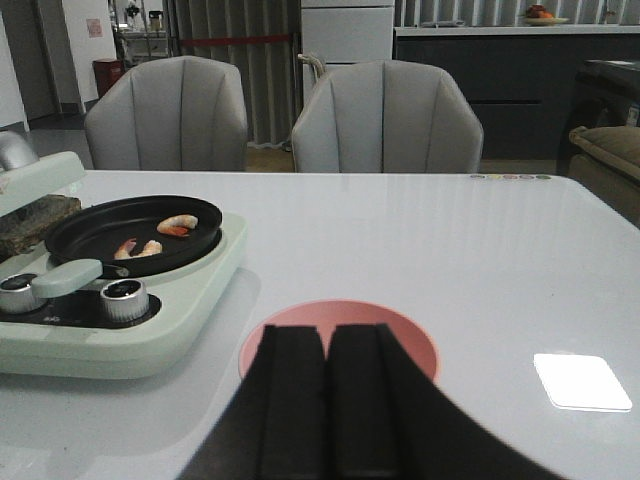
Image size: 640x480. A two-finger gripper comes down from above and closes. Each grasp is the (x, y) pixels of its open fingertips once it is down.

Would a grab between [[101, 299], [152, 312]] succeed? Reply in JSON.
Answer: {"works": true}

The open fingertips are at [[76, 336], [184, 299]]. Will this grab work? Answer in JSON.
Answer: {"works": false, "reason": "slips"}

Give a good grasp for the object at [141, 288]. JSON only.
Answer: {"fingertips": [[87, 315], [163, 298]]}

